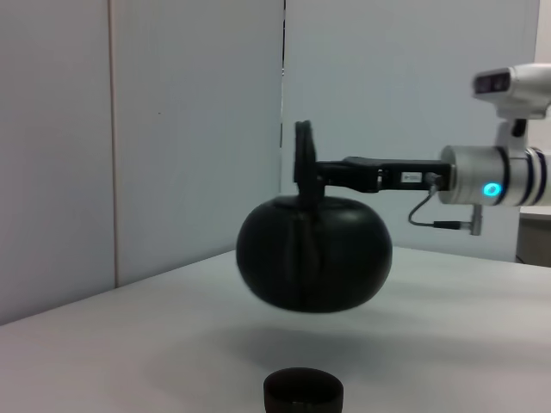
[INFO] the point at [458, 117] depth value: 81.3 cm
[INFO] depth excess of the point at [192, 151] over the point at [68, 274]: 15.9 cm
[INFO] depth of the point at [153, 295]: 60.6 cm
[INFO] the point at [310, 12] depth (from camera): 90.1 cm
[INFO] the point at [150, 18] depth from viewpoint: 64.2 cm
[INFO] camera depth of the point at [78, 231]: 58.0 cm
